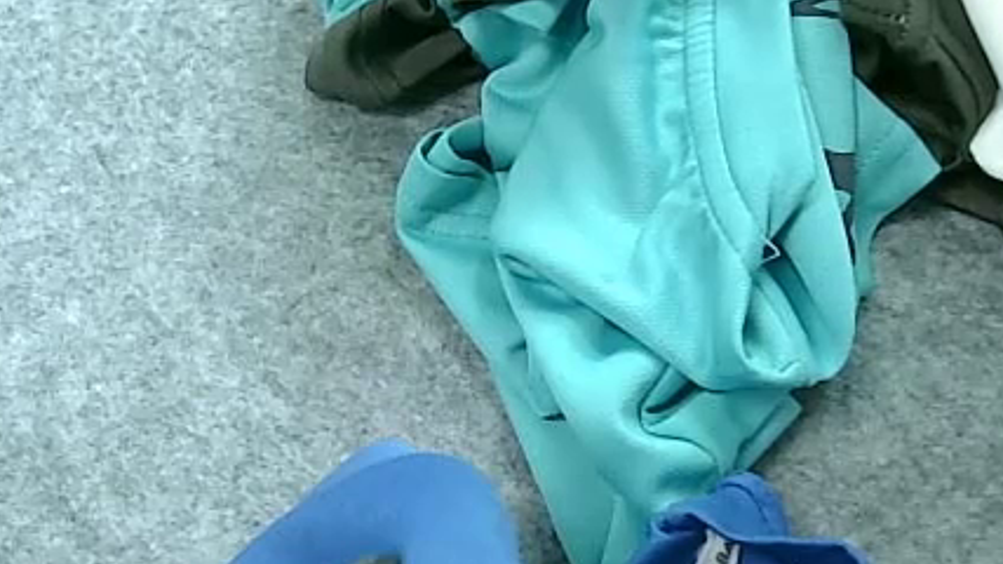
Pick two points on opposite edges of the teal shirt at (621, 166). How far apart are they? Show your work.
Physical span: about 12.6 cm
Endpoints: (422, 269), (848, 49)
Span in pixels = sqrt((848 - 422)^2 + (269 - 49)^2) = 479 px
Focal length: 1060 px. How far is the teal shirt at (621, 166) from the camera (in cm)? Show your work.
Depth = focal length * physical span / span in pixels = 1060 * 12.6 / 479 = 27.9 cm
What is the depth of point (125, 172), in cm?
31.2
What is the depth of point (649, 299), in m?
0.252
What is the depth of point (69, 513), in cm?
27.4
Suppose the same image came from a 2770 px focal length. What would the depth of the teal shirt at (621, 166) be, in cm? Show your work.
Depth = focal length * physical span / span in pixels = 2770 * 12.6 / 479 = 72.9 cm
